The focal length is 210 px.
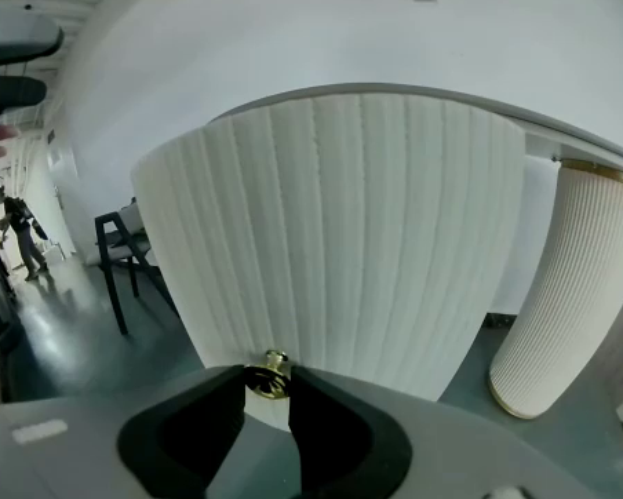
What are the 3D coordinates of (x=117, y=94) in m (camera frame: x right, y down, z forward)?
(-1.223, -1.099, 0.832)

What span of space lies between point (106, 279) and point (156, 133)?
0.85m

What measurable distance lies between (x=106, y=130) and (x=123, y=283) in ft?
4.00

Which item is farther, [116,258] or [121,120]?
[121,120]

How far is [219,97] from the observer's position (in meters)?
0.75

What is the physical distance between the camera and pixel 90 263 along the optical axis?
61.8 centimetres

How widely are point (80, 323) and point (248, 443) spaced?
1.33 m

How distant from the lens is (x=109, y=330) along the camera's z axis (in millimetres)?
767

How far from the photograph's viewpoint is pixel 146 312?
3.047 ft

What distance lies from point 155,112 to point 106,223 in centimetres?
129.4

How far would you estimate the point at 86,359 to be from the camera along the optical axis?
56.8 cm

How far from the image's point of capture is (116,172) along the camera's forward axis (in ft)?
3.57

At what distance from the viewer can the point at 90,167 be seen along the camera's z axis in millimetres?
1163

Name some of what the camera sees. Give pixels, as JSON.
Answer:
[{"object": "small brass knob", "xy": [268, 372]}]

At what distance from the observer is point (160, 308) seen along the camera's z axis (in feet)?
3.19

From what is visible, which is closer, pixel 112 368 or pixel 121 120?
pixel 112 368

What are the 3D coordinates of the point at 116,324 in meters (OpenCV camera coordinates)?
(-1.100, 0.427, 0.811)

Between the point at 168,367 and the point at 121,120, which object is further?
the point at 121,120
